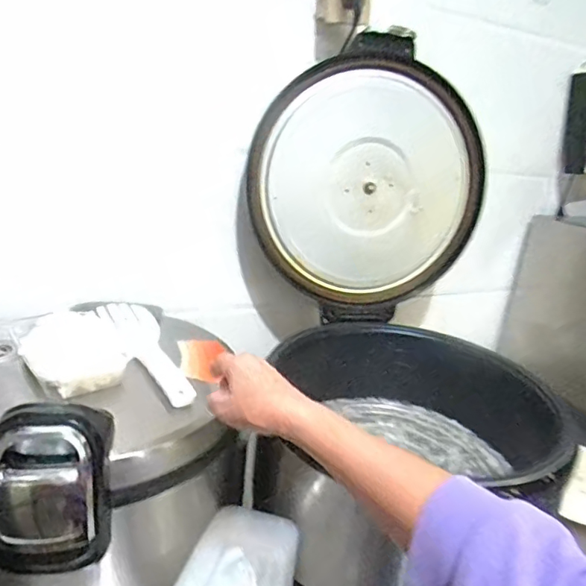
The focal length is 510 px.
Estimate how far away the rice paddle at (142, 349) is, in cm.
67.5
